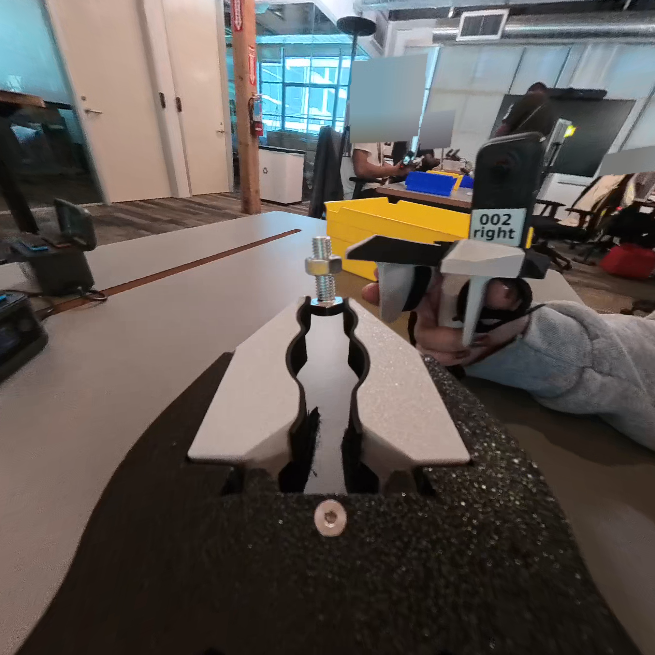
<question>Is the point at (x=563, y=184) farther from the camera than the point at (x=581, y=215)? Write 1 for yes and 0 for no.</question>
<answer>1</answer>
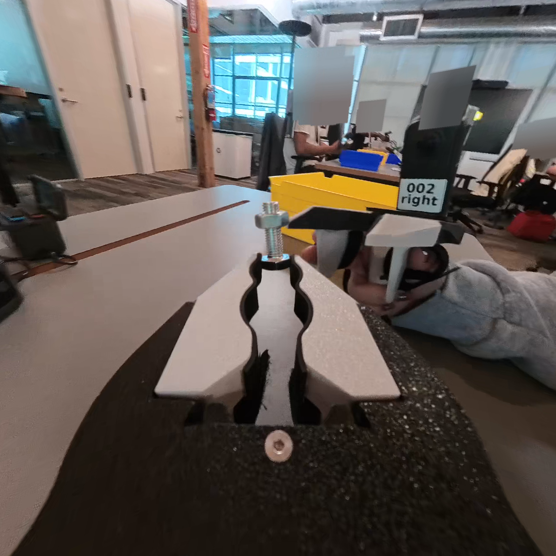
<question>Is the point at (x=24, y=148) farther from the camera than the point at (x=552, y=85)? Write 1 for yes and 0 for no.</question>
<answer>0</answer>
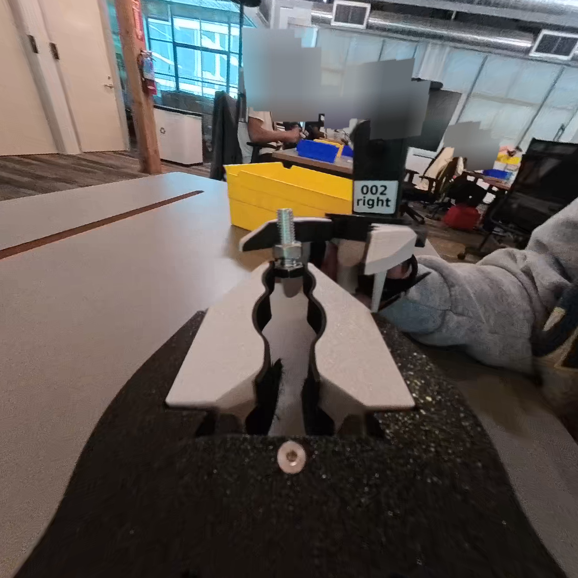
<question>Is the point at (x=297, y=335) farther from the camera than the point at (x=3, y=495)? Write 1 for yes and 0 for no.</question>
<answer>1</answer>
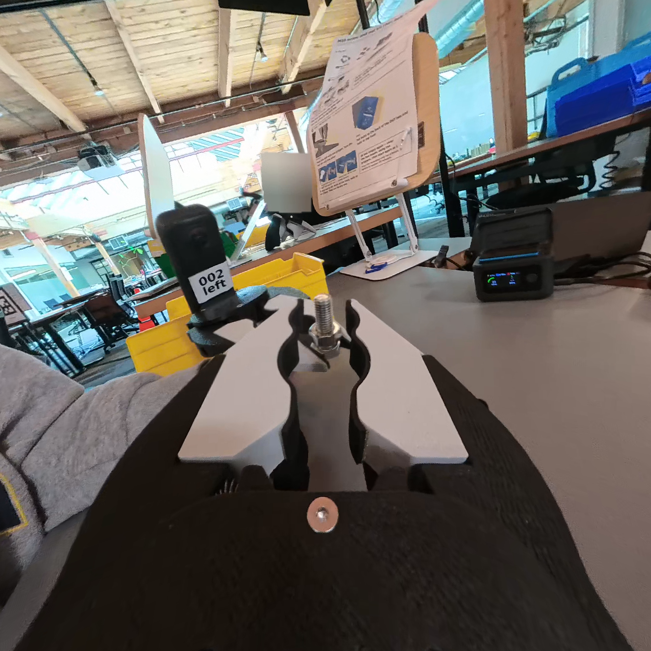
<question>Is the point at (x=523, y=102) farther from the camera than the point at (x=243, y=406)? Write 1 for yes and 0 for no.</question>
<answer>1</answer>
